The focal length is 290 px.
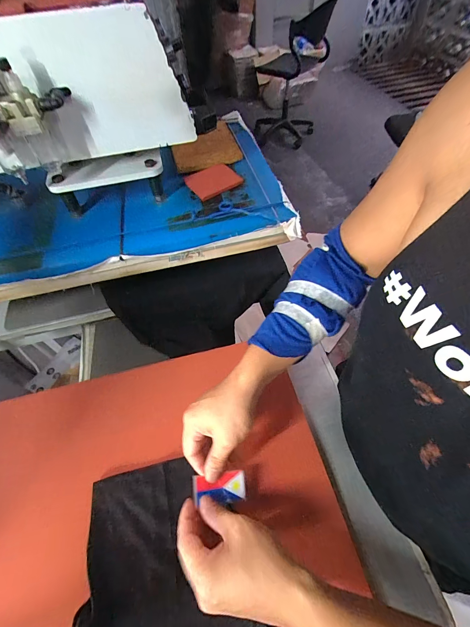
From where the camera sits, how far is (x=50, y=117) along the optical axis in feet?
1.322

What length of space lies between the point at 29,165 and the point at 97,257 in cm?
16.4

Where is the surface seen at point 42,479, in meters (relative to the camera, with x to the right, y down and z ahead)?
(-0.278, 0.239, 0.420)

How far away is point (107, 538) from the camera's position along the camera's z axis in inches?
14.23

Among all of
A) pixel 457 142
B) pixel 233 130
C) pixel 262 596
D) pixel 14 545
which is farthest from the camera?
pixel 233 130

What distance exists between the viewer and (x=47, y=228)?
58.7 centimetres

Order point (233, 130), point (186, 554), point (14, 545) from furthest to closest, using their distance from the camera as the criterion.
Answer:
point (233, 130) > point (14, 545) > point (186, 554)

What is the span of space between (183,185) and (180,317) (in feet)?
0.895

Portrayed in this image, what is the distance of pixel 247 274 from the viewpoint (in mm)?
619

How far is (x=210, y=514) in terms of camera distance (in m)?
0.320

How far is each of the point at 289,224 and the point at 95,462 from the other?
485 mm

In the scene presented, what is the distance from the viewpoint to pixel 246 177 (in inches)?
23.25

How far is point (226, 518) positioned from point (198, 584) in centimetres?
5.8

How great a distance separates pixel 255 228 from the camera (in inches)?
20.05

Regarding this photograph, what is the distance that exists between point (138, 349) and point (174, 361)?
0.144 metres

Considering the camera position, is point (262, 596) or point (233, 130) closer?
point (262, 596)

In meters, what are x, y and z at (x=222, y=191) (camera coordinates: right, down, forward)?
(-0.025, -0.235, 0.563)

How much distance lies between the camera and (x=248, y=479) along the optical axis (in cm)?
39.5

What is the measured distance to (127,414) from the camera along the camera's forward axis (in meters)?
0.467

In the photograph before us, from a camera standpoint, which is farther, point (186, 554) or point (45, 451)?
point (45, 451)

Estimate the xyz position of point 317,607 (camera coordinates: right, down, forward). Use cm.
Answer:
(6.8, 24.3, 24.2)

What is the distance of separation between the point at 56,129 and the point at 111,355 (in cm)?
38.9

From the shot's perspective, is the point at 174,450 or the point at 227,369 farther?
the point at 227,369
